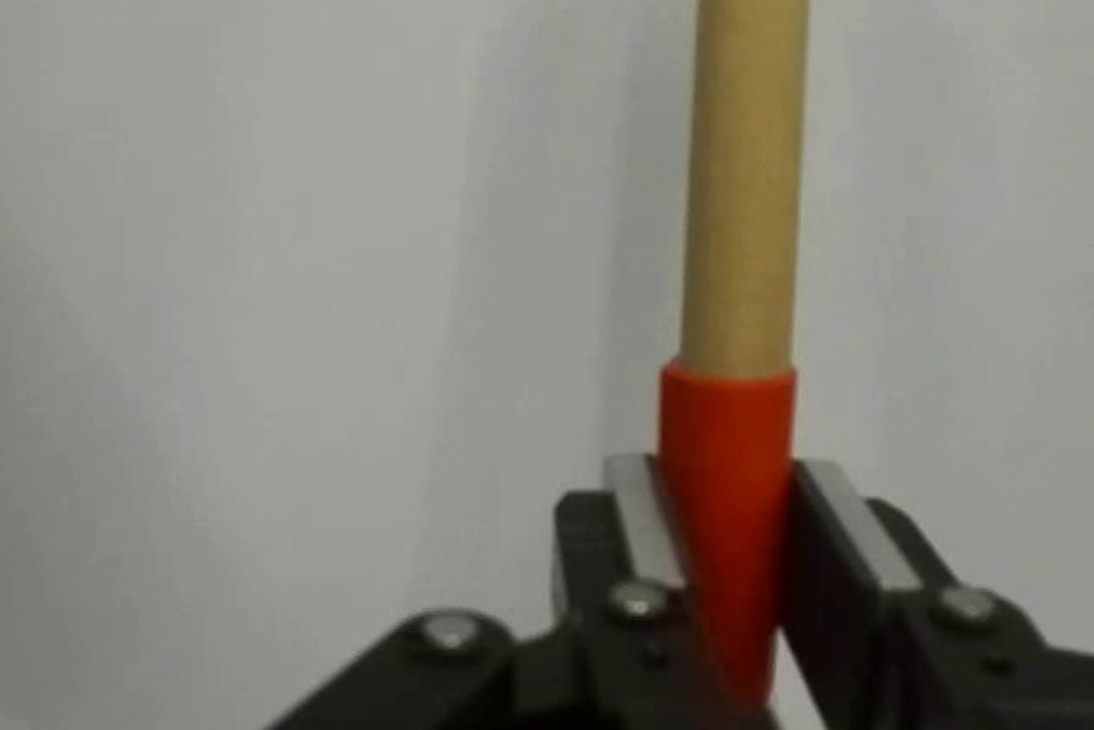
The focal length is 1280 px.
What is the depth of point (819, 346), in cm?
24.3
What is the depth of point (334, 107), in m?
0.230
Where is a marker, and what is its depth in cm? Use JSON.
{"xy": [742, 222], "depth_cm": 15.1}
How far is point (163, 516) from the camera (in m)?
0.289
